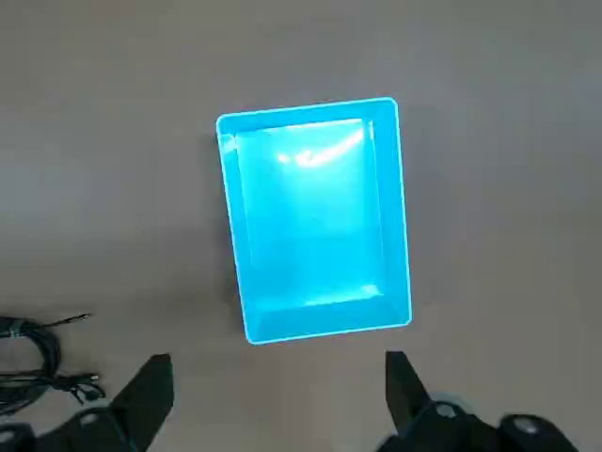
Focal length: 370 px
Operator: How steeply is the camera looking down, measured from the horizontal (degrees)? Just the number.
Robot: 82
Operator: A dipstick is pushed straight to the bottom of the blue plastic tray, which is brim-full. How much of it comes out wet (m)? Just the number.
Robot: 0.09
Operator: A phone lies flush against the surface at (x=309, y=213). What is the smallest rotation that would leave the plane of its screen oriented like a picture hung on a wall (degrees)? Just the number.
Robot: 88
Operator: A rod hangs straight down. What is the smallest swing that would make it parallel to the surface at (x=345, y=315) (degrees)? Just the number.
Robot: 6
